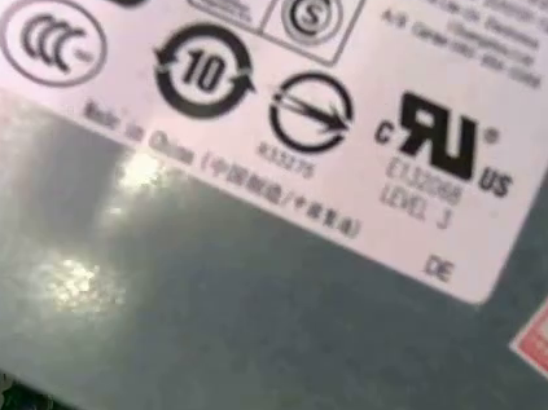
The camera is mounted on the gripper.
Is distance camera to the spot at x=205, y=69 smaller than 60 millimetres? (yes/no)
yes
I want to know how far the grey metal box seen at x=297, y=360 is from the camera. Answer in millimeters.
35 millimetres
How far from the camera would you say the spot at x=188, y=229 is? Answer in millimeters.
37 millimetres
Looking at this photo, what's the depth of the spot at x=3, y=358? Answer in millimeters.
38 millimetres
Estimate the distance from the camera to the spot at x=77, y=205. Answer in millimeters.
37 millimetres
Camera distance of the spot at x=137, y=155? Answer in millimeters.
37 millimetres
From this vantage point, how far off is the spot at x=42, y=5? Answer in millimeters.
38 millimetres
